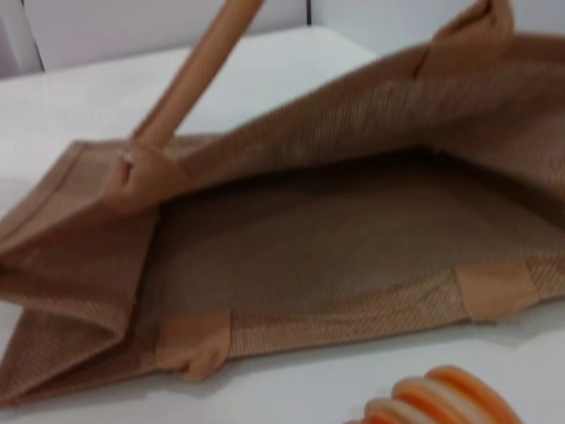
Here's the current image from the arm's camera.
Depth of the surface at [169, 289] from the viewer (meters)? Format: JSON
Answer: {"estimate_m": 0.281}
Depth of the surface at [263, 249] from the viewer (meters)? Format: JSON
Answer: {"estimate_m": 0.308}
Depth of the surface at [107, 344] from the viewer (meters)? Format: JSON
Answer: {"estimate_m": 0.241}
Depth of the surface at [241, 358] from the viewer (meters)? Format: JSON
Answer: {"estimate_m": 0.244}
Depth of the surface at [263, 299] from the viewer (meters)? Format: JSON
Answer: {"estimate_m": 0.271}
